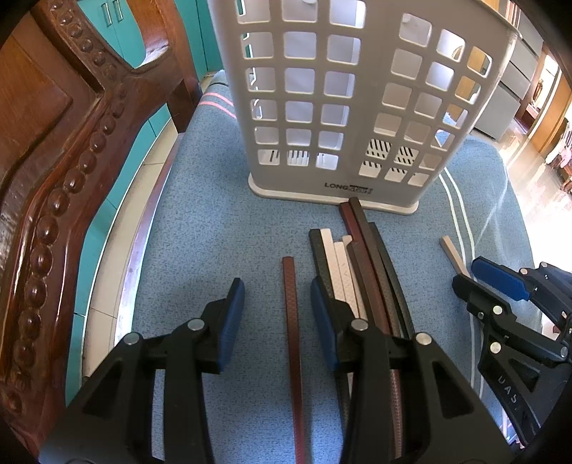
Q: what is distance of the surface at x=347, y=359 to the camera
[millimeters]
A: 60 mm.
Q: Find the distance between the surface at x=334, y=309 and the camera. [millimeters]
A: 87 mm.
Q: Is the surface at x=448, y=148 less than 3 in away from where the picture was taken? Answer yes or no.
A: No.
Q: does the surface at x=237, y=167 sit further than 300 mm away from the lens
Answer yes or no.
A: No.
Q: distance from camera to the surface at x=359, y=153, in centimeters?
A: 11.7 cm.
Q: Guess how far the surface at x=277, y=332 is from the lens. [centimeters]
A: 11.5 cm.
